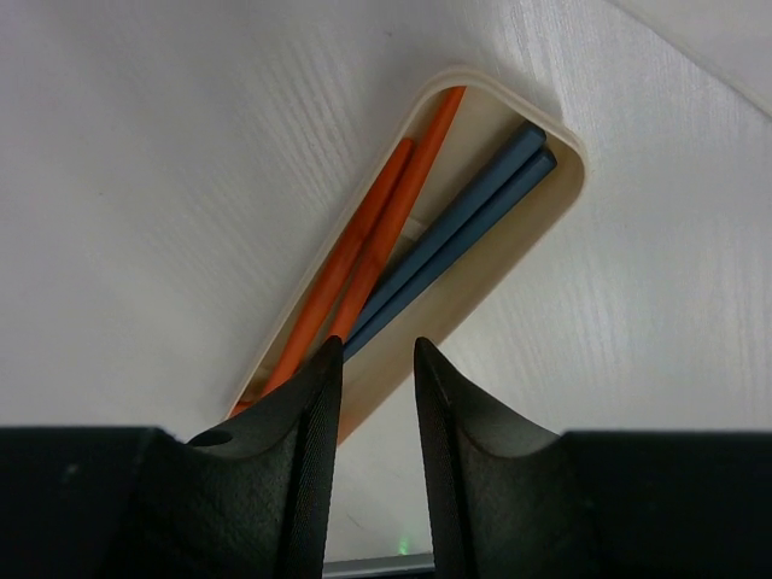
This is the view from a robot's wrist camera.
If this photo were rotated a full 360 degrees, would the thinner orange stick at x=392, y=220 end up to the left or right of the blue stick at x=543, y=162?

left

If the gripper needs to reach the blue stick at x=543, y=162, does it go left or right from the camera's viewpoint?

right

